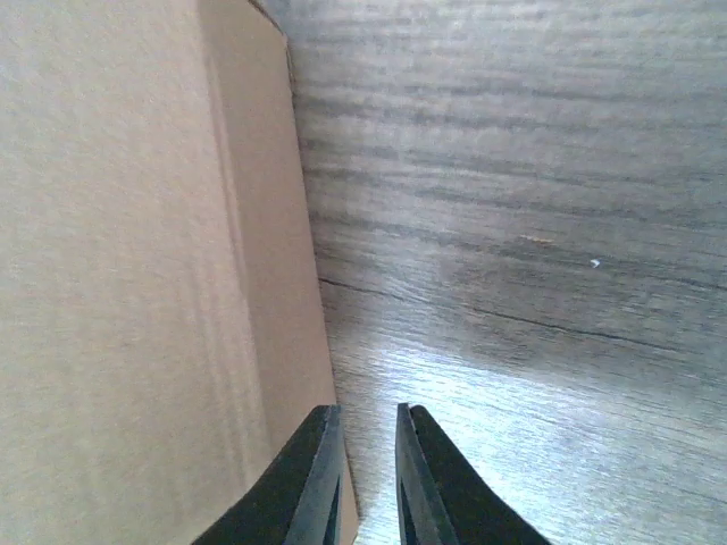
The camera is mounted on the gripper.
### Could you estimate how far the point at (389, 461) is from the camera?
15.8 centimeters

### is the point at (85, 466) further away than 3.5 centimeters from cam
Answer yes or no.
yes

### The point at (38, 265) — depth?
7.8 centimeters

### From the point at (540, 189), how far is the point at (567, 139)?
1.7 centimeters

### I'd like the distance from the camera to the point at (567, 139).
13.3 centimeters

